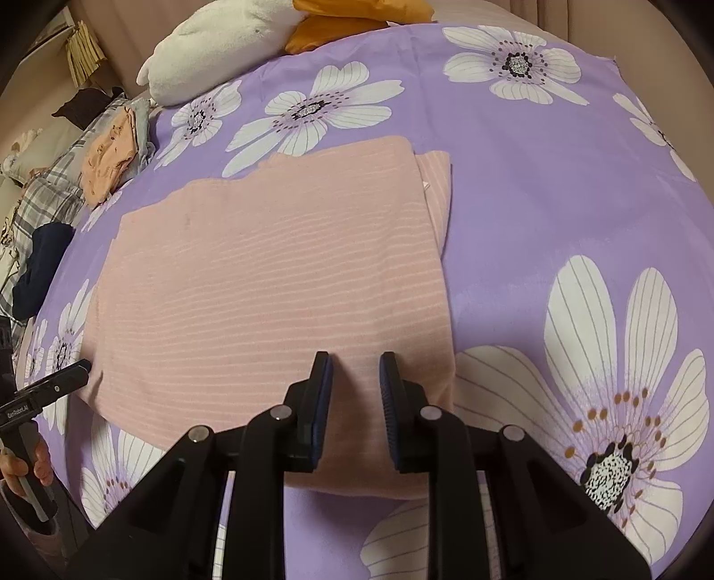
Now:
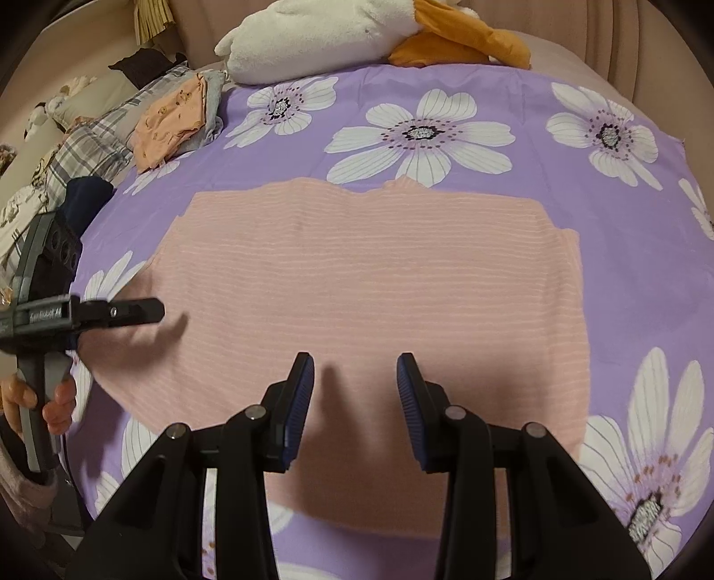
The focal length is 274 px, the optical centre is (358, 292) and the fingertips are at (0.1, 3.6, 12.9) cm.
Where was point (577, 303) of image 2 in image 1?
[426, 220]
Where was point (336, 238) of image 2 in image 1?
[215, 223]
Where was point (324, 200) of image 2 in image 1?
[208, 195]
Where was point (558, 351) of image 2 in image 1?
[393, 275]
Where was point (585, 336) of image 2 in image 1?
[432, 253]
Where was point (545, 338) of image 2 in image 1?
[378, 264]
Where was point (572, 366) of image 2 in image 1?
[417, 289]
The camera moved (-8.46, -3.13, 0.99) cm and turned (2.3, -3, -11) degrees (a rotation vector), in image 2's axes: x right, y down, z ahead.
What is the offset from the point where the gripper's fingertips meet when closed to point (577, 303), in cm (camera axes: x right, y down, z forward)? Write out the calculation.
In image 1: (426, 220)
Lens distortion: too large to triangulate
Depth by eye ≈ 12.7 cm
Right of the camera ≈ 13.3 cm
Down from the camera ≈ 0.7 cm
From the fingertips = (right, down, depth) - fingertips = (13.3, 0.7, 12.7) - (0.1, 3.6, 12.9) = (13.2, -2.9, -0.2) cm
Is that point where the fingertips would close? no
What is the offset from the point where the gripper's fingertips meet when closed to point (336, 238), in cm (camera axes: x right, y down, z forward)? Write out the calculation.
In image 1: (215, 223)
Lens distortion: too large to triangulate
Depth by eye ≈ 20.1 cm
Right of the camera = (x - centre x) * depth / focal length = (336 - 358) * 20.1 / 274 = -1.6 cm
Down from the camera = (y - centre y) * depth / focal length = (238 - 292) * 20.1 / 274 = -4.0 cm
From the fingertips = (right, down, depth) - fingertips = (-1.6, -4.0, 20.1) - (0.1, 3.6, 12.9) = (-1.7, -7.6, 7.2) cm
Is that point where the fingertips would close? no
